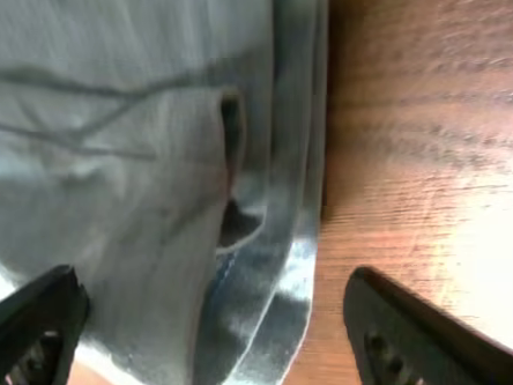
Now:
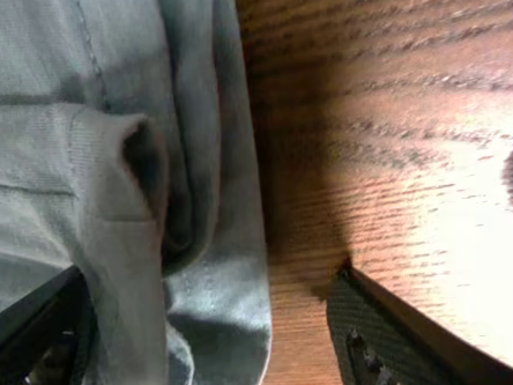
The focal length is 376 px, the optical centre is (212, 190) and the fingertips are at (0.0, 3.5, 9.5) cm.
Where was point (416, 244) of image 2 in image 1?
[465, 235]
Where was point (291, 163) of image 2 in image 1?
[363, 154]
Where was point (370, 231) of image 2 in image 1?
[424, 220]
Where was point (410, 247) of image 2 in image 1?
[459, 237]
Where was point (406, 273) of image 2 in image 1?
[451, 260]
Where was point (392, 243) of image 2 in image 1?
[443, 232]
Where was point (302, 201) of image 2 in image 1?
[367, 187]
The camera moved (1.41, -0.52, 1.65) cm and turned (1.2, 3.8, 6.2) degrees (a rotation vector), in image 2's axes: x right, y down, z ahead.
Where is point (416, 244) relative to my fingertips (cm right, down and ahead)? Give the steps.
Match in image 1: (465, 235)
Lens distortion: small
Without the rotation = (465, 235) rotated by (-1.2, -3.8, -6.2) degrees = (434, 216)
Shift in y = 216 - 244 = -28 px
Pixels from centre = 216 - 190 = 26 px
Depth = (focal length * move down - pixels from centre * move ahead) / shift = (376 * (-0.52) - 26 * 1.65) / (-28) = (-195.52 - 42.9) / (-28) = -238.42 / (-28) = 8.5 cm
Right of the camera = (x - centre x) * depth / focal length = (416 - 212) * 8.5 / 376 = 4.6 cm
Down from the camera = (y - centre y) * depth / focal length = (244 - 190) * 8.5 / 376 = 1.2 cm
From the fingertips = (right, down, depth) - fingertips = (4.6, 1.2, 8.5) - (0.0, 3.5, 9.5) = (4.6, -2.3, -1.0) cm
Is that point where the fingertips would close? no
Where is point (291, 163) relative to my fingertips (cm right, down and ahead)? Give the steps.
Match in image 1: (363, 154)
Lens distortion: small
Without the rotation = (363, 154) rotated by (-1.2, -3.8, -6.2) degrees = (330, 148)
Shift in x = 330 - 291 = 39 px
Pixels from centre = 330 - 212 = 118 px
Depth = (focal length * move right - pixels from centre * move ahead) / shift = (376 * 1.41 - 118 * 1.65) / 39 = (530.16 - 194.7) / 39 = 335.46 / 39 = 8.6 cm
Right of the camera = (x - centre x) * depth / focal length = (291 - 212) * 8.6 / 376 = 1.8 cm
Down from the camera = (y - centre y) * depth / focal length = (163 - 190) * 8.6 / 376 = -0.6 cm
From the fingertips = (right, down, depth) - fingertips = (1.8, -0.6, 8.6) - (0.0, 3.5, 9.5) = (1.8, -4.1, -0.9) cm
Is that point where the fingertips would close? no
